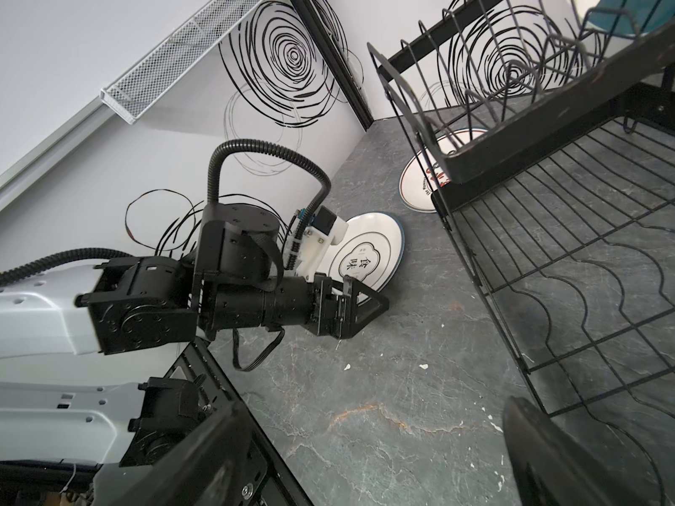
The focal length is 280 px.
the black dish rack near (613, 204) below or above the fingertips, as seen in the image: above
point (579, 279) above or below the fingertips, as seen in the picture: above
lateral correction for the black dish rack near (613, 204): right 28 cm
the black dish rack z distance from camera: 32 cm
